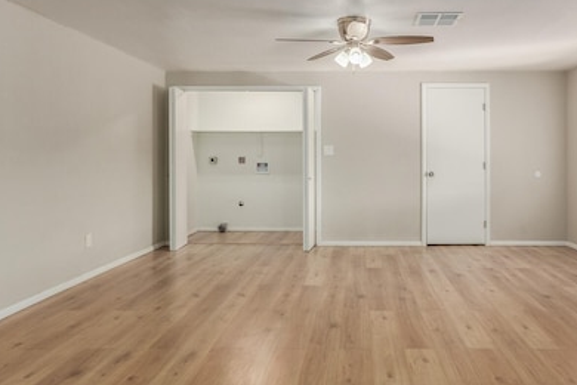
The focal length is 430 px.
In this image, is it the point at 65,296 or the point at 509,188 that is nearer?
the point at 65,296

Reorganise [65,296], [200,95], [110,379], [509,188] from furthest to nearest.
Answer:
1. [200,95]
2. [509,188]
3. [65,296]
4. [110,379]

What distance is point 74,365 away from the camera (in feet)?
9.22

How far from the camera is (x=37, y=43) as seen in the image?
151 inches

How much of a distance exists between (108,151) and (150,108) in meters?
1.09

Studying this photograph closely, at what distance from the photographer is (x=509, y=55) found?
450 centimetres

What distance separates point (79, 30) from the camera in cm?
426

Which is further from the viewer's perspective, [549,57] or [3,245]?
[549,57]

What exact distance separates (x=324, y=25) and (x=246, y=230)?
14.5ft

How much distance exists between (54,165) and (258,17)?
2232 millimetres

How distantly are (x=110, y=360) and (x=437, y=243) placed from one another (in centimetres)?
424

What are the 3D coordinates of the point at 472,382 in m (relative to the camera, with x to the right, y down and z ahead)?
(1.00, 1.02, 2.26)

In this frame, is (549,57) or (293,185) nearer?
(549,57)

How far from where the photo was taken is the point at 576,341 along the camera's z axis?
2.65m

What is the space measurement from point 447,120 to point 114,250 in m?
4.37

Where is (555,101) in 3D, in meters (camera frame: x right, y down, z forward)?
(3.64, -1.24, 5.30)

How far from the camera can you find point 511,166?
216 inches

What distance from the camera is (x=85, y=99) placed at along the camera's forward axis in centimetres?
450

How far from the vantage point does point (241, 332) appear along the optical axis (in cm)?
313

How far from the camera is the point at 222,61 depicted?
5293 mm

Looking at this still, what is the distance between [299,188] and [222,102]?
1.88m

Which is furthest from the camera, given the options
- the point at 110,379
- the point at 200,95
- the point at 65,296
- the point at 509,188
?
the point at 200,95

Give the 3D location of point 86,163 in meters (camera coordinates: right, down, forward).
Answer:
(-1.94, -0.31, 4.55)
